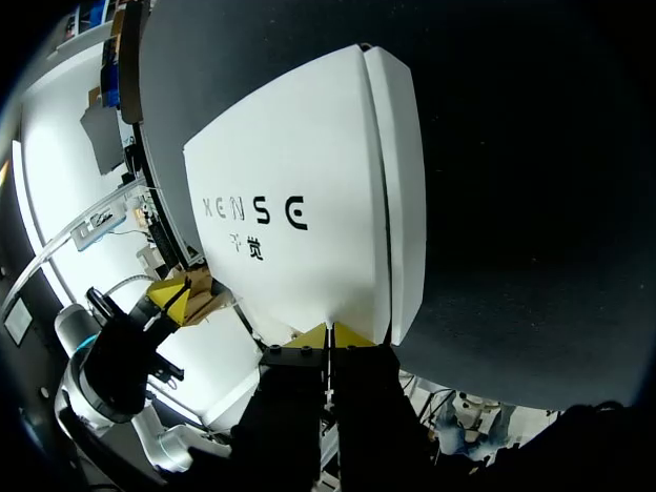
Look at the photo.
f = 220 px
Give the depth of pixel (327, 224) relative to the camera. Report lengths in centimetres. It's roughly 8.2 cm from the lens.
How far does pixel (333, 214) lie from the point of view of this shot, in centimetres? 7.8 cm, roughly.
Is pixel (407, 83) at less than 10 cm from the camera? Yes
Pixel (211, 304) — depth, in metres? 2.010 m.
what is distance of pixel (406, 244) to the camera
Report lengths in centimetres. It's roughly 8.0 cm from the lens.
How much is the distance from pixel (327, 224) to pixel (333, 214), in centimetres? Just about 0.5 cm.
